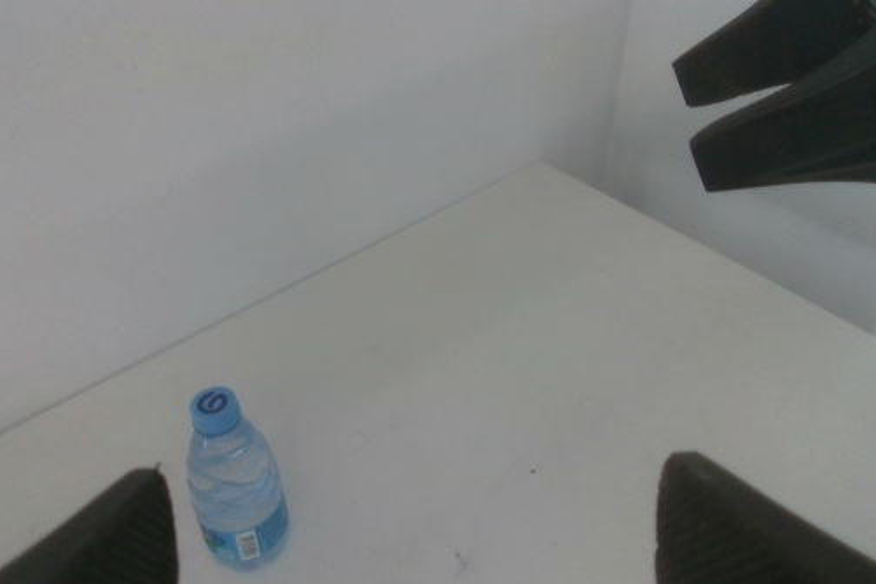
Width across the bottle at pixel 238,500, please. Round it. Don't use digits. Six centimetres.
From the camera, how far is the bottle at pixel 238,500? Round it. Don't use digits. Fifty-four centimetres.
